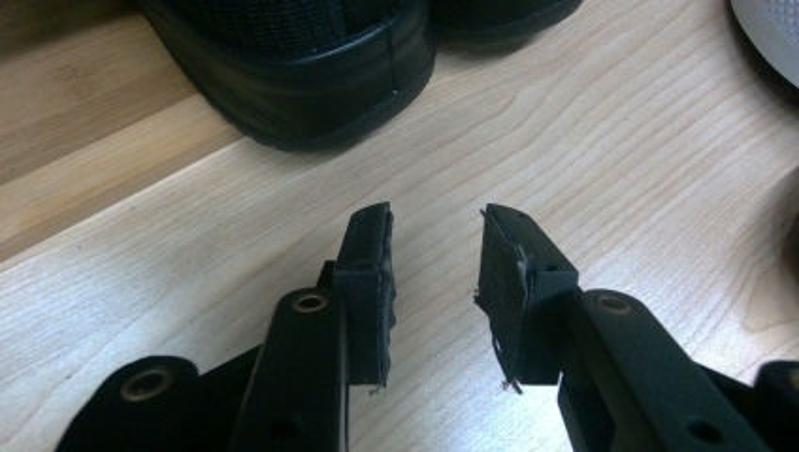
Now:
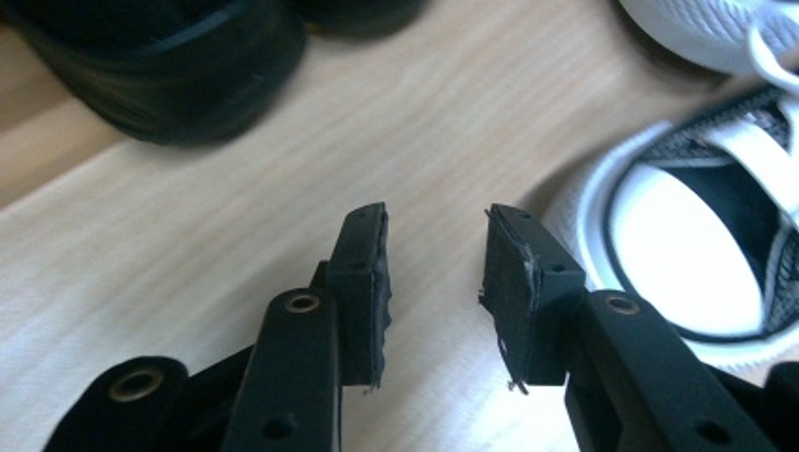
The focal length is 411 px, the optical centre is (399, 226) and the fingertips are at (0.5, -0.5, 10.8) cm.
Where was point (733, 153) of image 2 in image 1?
out of view
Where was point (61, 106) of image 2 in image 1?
[183, 102]
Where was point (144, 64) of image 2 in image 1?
[294, 73]
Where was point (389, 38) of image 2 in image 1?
[505, 58]
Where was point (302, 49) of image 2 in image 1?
[433, 66]
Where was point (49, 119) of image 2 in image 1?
[171, 115]
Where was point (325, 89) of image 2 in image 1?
[437, 105]
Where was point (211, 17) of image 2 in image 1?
[369, 31]
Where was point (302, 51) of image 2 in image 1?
[433, 68]
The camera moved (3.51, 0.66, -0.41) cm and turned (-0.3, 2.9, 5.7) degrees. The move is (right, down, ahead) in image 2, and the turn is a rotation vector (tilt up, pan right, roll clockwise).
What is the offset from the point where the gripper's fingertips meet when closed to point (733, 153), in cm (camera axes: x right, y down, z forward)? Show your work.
Match in image 1: out of view, so can't triangulate
Depth by eye ≈ 12.7 cm
Right of the camera ≈ 10.5 cm
Down from the camera ≈ -2.3 cm
Offset = (right, down, depth) - fingertips = (10.5, -2.3, 12.7) - (0.5, -0.5, 10.8) = (10.0, -1.8, 1.9) cm
Between the fingers? no
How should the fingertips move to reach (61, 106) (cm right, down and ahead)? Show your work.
Match in image 1: (183, 102)
Lens distortion: small
With the camera's turn undone = (183, 102) rotated by (0.3, -2.9, -5.7) degrees = (144, 120)
Disparity in x = 144 - 61 = 83 px
Pixels from centre = 144 - 399 = -255 px
Depth = (focal length · move right - pixels from centre · move ahead) / disparity = (411 · 3.51 - (-255) · (-0.41)) / 83 = (1442.61 - 104.55) / 83 = 1338.06 / 83 = 16.1 cm
Right of the camera ≈ -13.4 cm
Down from the camera ≈ -4.8 cm
Offset = (right, down, depth) - fingertips = (-13.4, -4.8, 16.1) - (0.5, -0.5, 10.8) = (-13.9, -4.3, 5.3) cm
Between the fingers? no
